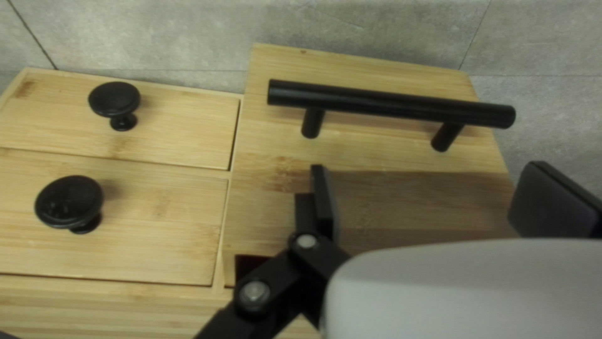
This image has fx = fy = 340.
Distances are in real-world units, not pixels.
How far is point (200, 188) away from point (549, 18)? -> 0.246 meters
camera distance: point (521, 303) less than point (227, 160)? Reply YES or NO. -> YES
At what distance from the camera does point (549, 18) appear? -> 0.216 meters
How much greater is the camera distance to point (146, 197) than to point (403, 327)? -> 0.131 meters
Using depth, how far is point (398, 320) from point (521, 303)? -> 0.025 meters
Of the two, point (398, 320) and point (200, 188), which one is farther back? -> point (200, 188)
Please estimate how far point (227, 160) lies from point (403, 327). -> 0.176 meters
